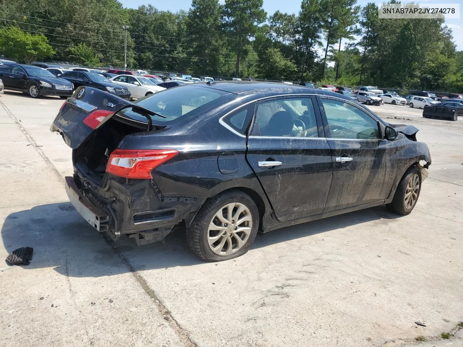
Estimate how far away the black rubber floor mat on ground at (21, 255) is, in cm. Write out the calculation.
Edge pixels: (6, 256), (32, 256)
Physical size ≈ 22.5 cm
Size in pixels = 32 − 6 = 26 px
Focal length ≈ 380 px
Depth = focal length × physical size ÷ size in pixels = 380 × 22.5 ÷ 26 = 328.8 cm
